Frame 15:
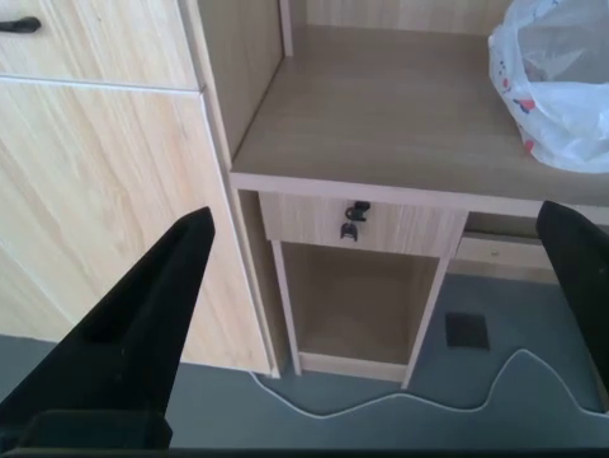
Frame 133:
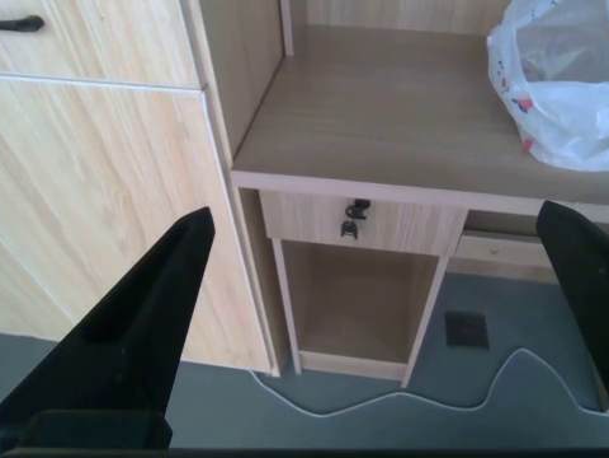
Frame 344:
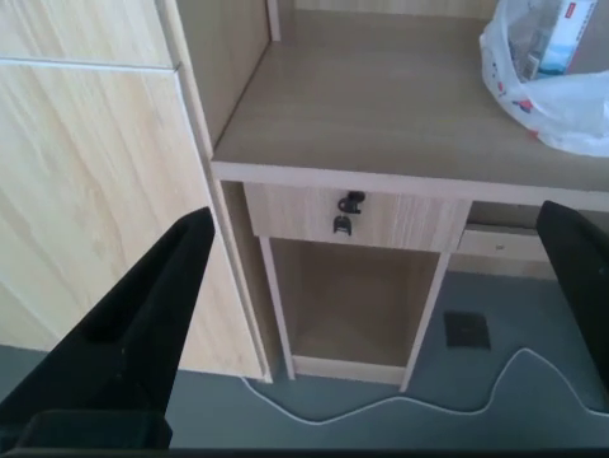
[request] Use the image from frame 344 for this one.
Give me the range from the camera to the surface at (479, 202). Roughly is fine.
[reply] Maybe 52 centimetres.
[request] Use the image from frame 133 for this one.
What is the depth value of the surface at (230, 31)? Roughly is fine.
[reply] About 49 centimetres.
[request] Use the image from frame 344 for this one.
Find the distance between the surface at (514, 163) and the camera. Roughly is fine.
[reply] Around 48 centimetres.
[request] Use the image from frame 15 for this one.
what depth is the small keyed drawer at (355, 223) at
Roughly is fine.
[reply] Depth: 57 centimetres.
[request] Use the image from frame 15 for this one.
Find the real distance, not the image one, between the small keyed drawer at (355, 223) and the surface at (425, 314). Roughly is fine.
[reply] ~29 centimetres
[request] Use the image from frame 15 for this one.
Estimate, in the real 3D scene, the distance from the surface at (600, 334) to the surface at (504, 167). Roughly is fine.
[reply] 49 centimetres or so.
